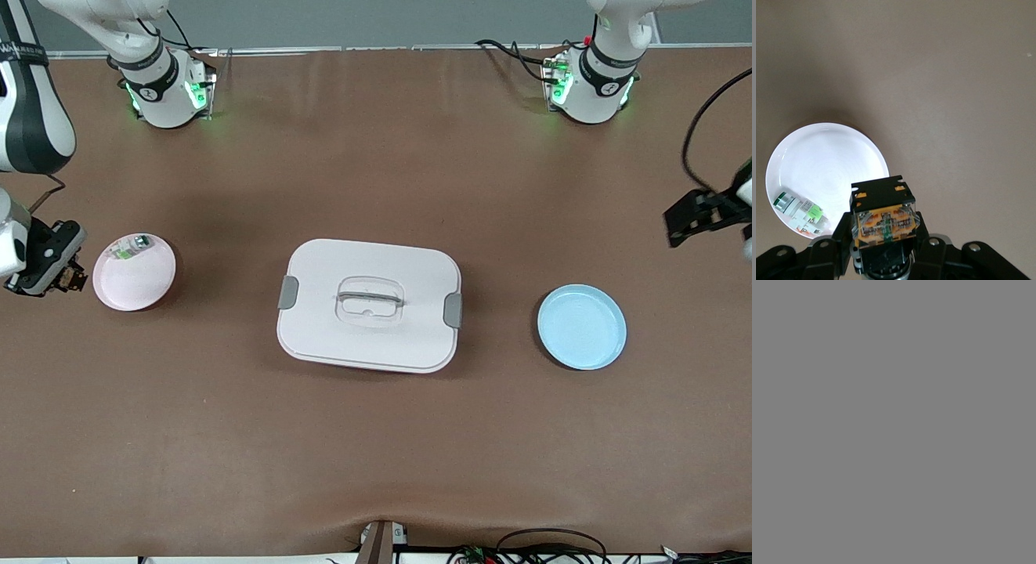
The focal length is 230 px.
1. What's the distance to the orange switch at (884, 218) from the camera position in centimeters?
12.4 centimeters
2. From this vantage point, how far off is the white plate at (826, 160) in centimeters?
35.0 centimeters
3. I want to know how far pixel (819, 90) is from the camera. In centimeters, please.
33.9 centimeters
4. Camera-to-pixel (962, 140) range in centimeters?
35.9 centimeters
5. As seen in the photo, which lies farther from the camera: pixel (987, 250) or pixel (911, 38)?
pixel (911, 38)
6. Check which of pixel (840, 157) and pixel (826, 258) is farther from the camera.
pixel (840, 157)
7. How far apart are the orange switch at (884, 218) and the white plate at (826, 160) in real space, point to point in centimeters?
24.8 centimeters
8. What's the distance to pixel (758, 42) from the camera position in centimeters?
32.6 centimeters
